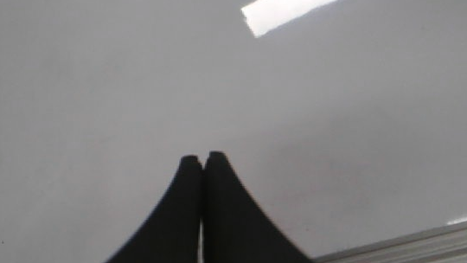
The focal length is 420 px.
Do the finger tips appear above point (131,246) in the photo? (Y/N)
Y.
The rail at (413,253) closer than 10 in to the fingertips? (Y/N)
Y.
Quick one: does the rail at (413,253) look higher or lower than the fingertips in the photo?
Lower.
